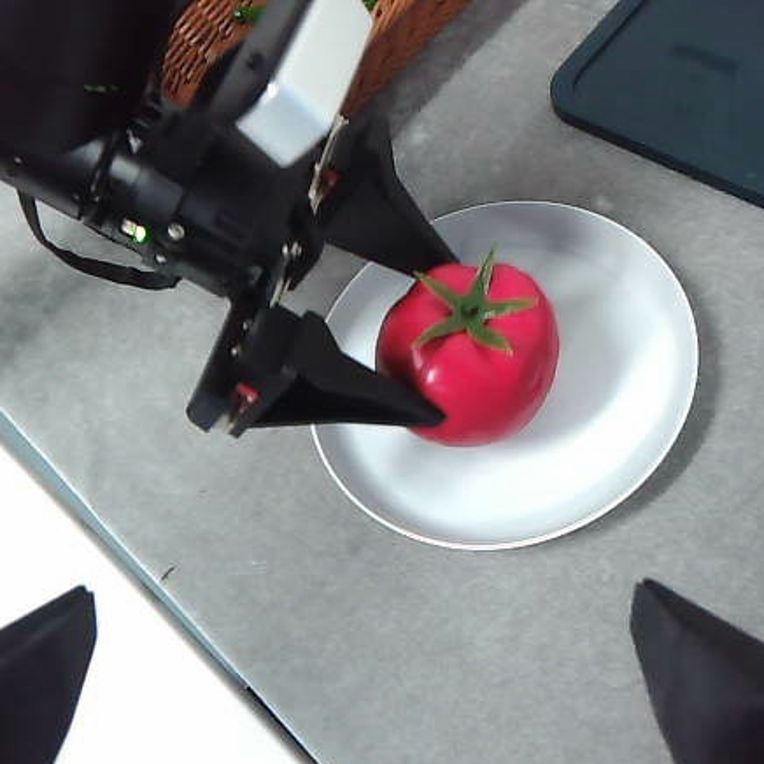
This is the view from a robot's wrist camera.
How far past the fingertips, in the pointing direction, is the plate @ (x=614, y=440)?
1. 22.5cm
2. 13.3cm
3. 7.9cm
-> 1
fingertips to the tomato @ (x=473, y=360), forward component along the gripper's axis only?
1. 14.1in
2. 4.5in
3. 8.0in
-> 3
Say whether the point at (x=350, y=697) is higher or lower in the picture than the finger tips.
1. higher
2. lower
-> 2
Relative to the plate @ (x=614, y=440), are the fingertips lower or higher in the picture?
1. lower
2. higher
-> 1
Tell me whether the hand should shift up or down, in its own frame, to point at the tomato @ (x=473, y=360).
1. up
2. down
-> 2
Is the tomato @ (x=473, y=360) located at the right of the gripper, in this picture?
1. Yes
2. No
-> 1
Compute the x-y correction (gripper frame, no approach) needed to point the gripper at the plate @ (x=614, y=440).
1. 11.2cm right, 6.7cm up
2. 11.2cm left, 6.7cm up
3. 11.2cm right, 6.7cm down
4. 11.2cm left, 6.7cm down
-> 3
